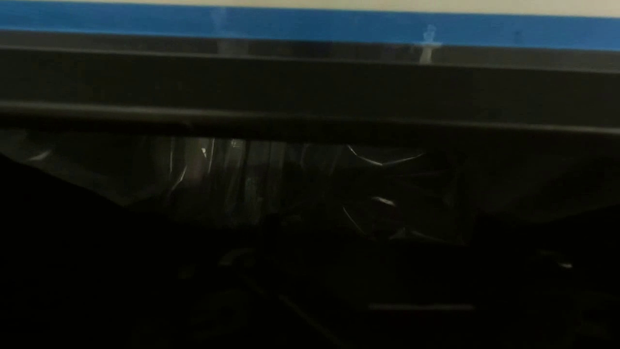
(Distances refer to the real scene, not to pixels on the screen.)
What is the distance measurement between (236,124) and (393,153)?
41.0 centimetres

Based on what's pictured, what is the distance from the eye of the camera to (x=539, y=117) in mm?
100

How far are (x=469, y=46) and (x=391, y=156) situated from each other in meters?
0.391

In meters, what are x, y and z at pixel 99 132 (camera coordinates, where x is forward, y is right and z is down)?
(0.117, -0.070, -0.014)

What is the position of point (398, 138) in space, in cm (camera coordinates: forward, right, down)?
(10.6, 2.6, -1.1)

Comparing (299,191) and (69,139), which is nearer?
(69,139)

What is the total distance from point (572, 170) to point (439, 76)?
0.198 m

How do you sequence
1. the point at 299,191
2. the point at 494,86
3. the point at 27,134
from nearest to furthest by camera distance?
the point at 494,86 → the point at 27,134 → the point at 299,191

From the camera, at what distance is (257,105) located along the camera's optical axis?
10.2cm

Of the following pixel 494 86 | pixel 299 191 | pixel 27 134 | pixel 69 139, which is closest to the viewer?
pixel 494 86

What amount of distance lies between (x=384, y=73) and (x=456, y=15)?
0.098 feet

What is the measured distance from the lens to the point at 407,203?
1.566 ft

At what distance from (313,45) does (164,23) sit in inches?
1.83

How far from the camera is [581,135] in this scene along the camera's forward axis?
100 mm

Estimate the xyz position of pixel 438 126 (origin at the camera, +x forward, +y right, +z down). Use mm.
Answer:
(101, 36, -14)

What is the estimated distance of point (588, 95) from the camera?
0.330 feet

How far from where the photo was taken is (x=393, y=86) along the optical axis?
0.102m

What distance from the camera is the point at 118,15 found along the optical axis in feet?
0.362

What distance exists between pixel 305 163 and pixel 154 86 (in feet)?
1.292

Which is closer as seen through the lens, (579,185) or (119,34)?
(119,34)

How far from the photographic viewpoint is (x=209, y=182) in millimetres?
447

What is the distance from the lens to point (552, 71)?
102mm

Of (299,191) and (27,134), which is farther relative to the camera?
(299,191)
